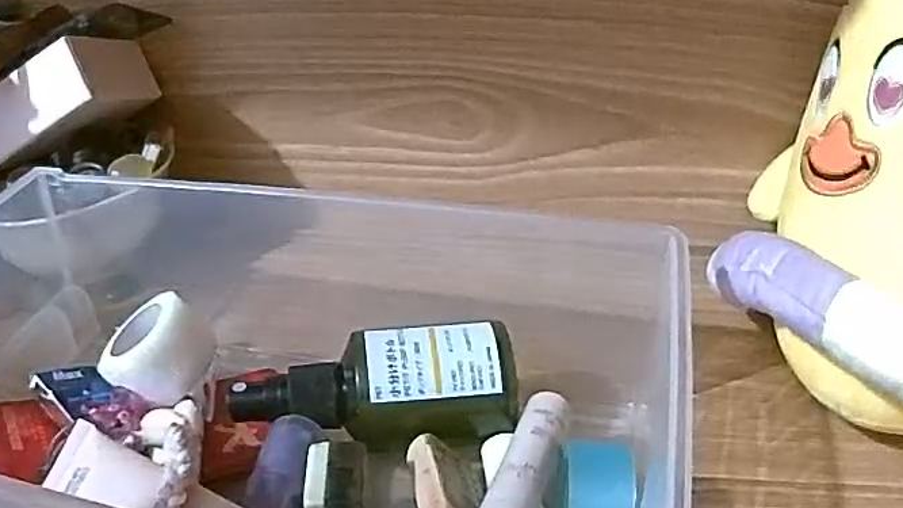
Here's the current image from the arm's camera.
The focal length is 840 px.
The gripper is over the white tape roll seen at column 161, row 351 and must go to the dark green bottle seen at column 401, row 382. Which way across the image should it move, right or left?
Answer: right
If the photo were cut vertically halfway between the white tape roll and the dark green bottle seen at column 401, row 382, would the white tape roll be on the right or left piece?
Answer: left
